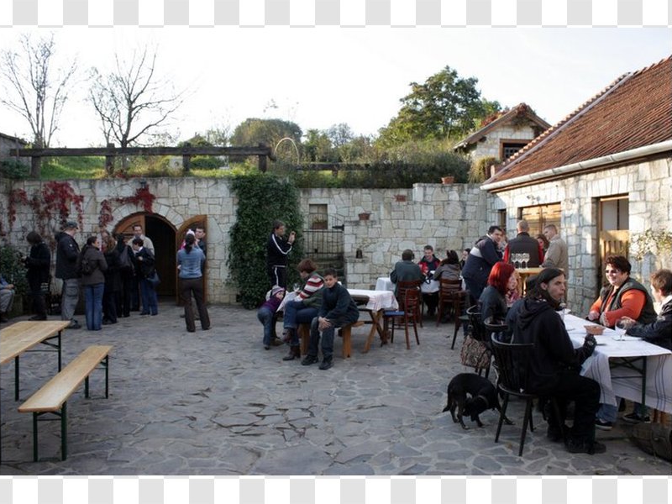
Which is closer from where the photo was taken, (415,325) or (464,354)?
(464,354)

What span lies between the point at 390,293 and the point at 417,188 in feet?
19.1

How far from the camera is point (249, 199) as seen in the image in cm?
1247

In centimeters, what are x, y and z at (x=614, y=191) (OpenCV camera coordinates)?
(430, -94, 865)

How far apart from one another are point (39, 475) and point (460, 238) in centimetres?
1109

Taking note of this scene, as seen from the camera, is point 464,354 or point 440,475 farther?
point 464,354

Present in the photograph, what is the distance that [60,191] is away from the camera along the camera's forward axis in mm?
12563

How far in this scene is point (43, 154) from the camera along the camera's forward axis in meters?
12.8

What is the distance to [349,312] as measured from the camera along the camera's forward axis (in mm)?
7113

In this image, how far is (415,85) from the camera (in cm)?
3456

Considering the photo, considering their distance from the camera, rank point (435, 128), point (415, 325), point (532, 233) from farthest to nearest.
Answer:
1. point (435, 128)
2. point (532, 233)
3. point (415, 325)

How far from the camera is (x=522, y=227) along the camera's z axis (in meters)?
9.02

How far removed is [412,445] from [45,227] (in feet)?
36.6

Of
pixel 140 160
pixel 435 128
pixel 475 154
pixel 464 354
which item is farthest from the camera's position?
pixel 435 128

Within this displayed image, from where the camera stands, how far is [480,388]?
474 centimetres

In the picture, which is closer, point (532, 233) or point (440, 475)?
point (440, 475)

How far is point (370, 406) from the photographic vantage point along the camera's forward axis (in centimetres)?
533

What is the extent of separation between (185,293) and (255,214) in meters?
3.68

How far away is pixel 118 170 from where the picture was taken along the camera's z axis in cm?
1320

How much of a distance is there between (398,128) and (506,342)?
3087 cm

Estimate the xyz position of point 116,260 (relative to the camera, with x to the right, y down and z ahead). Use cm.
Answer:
(-404, 16, 1030)

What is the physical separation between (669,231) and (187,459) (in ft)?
21.9

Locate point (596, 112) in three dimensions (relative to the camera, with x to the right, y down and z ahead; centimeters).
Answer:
(586, -312, 1257)
